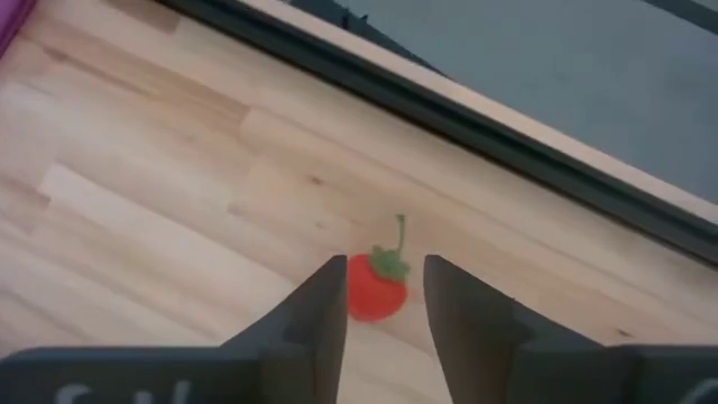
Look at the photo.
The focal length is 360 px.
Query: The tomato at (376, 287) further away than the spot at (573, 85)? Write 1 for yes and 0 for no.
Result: 0
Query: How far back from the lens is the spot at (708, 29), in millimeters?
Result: 1173 millimeters
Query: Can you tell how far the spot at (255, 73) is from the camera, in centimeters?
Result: 25.8 centimeters
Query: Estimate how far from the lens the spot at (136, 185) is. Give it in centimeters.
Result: 24.6 centimeters
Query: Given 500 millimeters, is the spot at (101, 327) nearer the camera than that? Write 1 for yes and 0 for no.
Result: 1
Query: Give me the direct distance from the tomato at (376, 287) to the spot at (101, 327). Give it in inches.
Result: 7.2 inches
